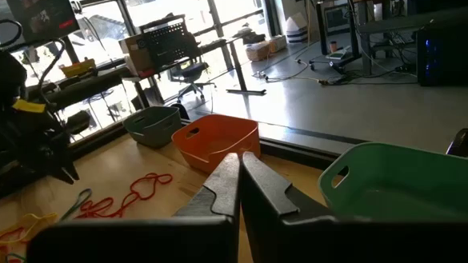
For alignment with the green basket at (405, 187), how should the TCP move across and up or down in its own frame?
Right: 18.8 cm; down: 10.7 cm
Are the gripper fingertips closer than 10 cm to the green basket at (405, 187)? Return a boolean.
False
